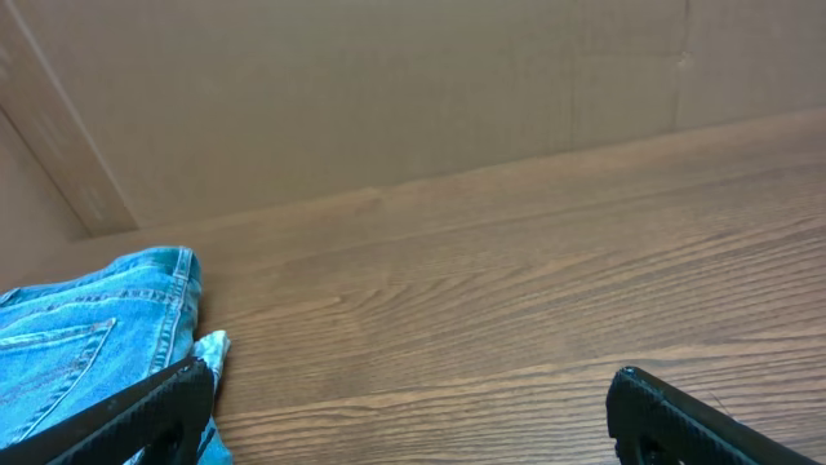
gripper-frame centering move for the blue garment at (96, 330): left by 266 mm / down by 153 mm
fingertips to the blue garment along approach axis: 204 mm
